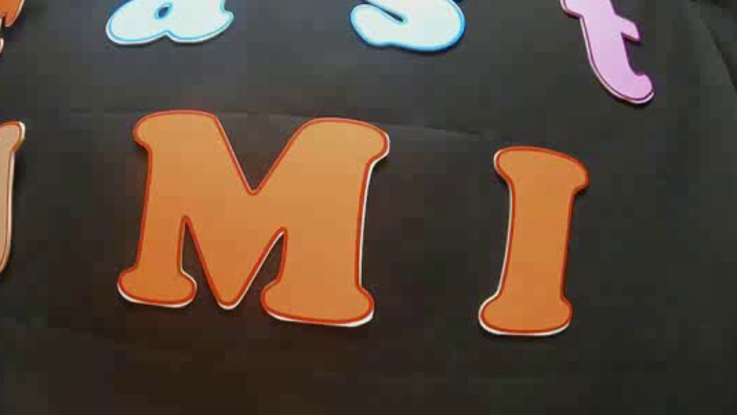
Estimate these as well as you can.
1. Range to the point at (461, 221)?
About 604 mm from the camera.
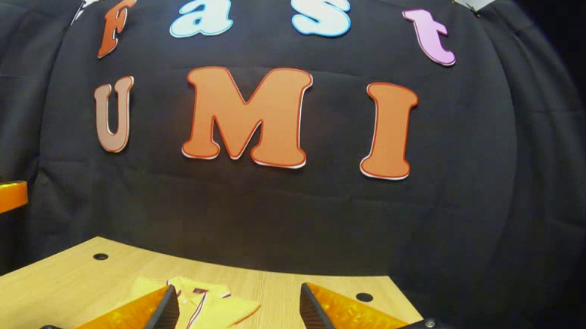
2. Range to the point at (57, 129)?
About 548 mm from the camera.
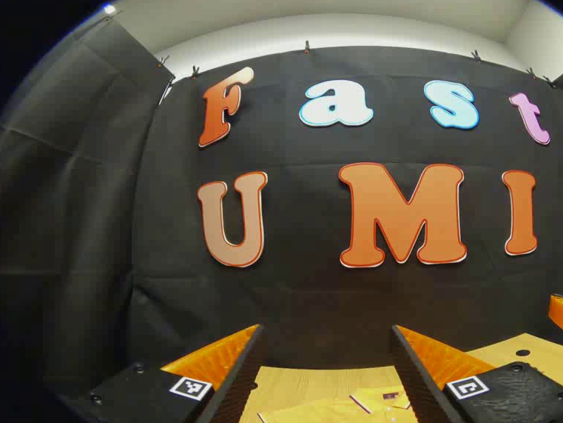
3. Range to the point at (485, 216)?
About 531 mm from the camera.
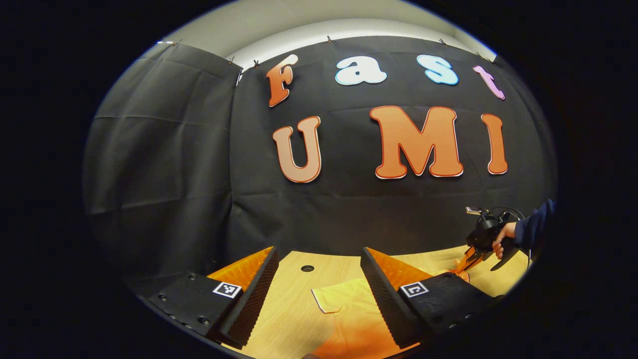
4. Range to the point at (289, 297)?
About 374 mm from the camera.
